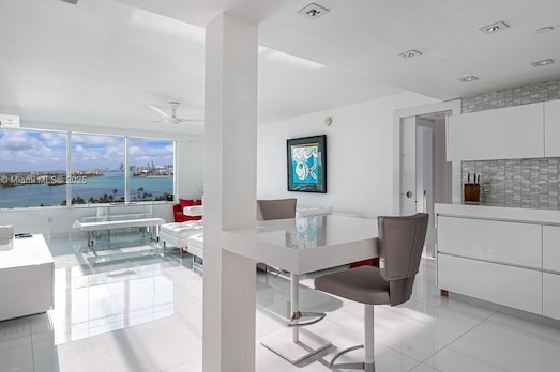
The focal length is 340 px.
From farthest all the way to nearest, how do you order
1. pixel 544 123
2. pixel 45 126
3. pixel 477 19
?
pixel 45 126
pixel 544 123
pixel 477 19

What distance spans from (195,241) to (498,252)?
363 cm

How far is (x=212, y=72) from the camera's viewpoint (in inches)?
84.6

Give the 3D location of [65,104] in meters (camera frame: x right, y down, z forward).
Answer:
(-3.60, -1.39, 5.77)

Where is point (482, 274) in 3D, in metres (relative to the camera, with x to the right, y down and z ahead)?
(2.01, 0.87, 3.27)

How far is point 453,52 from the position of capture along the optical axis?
277 centimetres

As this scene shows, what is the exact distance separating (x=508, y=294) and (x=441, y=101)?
257 centimetres

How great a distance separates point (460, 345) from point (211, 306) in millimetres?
1982

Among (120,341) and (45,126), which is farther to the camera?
(45,126)

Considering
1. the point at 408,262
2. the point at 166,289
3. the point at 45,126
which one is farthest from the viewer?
the point at 45,126

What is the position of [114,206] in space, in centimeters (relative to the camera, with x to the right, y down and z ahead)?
(-376, 47, 778)

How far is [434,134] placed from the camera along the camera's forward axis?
221 inches

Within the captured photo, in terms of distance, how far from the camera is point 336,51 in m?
2.78

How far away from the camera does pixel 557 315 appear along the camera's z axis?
9.15ft

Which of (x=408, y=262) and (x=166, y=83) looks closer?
(x=408, y=262)

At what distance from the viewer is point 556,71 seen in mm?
3127

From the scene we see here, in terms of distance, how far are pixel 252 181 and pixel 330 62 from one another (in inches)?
60.8

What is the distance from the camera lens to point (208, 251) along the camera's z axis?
2.20 m

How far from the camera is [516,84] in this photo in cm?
360

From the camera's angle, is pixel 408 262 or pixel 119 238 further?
pixel 119 238

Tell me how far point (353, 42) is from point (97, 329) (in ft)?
10.6

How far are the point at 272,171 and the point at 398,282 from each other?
6.03 metres

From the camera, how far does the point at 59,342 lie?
2749mm
